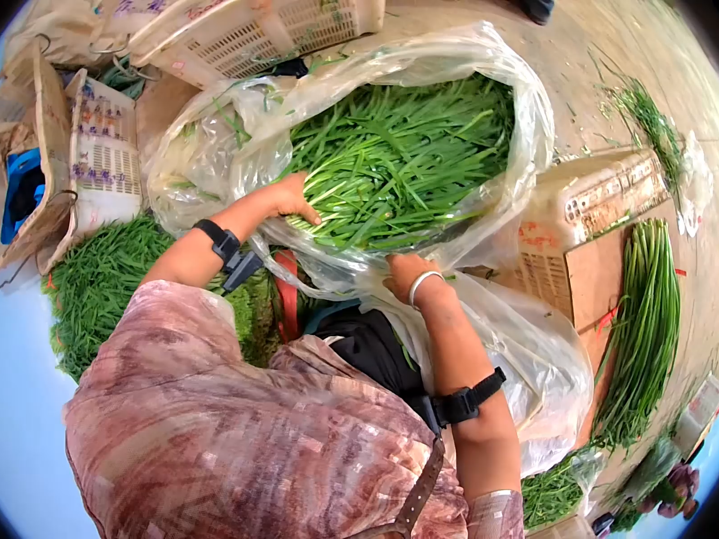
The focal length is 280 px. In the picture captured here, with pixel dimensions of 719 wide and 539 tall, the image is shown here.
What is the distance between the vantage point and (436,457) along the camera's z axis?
0.200 metres

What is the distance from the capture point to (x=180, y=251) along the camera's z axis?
27.4cm

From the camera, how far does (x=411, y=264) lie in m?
0.387

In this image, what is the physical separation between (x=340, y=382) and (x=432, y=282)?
190 mm

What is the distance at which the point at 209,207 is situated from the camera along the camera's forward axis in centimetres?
72.8

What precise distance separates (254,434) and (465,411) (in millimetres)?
223

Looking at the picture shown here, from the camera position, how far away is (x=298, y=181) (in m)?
0.427

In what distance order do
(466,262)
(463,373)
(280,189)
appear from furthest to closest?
1. (466,262)
2. (280,189)
3. (463,373)

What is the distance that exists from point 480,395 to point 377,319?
196mm

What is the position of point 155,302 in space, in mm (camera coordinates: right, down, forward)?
(-174, 28, 187)

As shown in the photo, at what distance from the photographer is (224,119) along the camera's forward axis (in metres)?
0.686

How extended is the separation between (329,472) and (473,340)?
0.232m

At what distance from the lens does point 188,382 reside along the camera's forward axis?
12.9cm

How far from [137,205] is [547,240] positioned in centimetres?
114.5

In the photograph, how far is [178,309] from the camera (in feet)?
0.642

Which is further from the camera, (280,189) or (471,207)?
(471,207)

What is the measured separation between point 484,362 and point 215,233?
0.369m

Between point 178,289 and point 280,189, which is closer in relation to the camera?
point 178,289

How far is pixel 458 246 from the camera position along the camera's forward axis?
0.449m

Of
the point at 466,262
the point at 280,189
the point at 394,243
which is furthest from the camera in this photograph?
the point at 394,243

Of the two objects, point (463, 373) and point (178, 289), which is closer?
point (178, 289)

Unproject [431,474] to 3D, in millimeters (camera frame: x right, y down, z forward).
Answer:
(63, 173, 180)

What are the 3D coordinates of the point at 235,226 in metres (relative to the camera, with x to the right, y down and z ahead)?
(-0.164, -0.058, 0.336)
